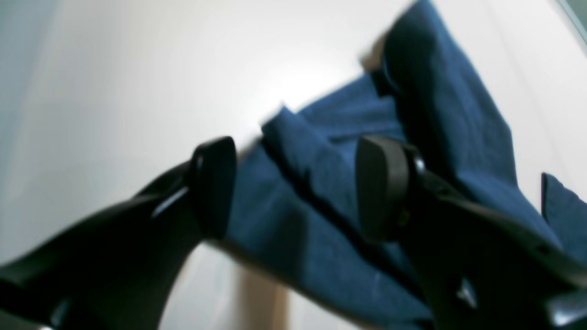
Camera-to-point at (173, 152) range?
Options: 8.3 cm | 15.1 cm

15.1 cm

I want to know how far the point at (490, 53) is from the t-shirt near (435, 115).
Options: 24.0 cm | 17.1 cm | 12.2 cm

17.1 cm

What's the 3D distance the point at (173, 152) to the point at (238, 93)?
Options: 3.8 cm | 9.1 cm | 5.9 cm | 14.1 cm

5.9 cm

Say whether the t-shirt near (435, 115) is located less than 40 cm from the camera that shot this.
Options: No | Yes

Yes

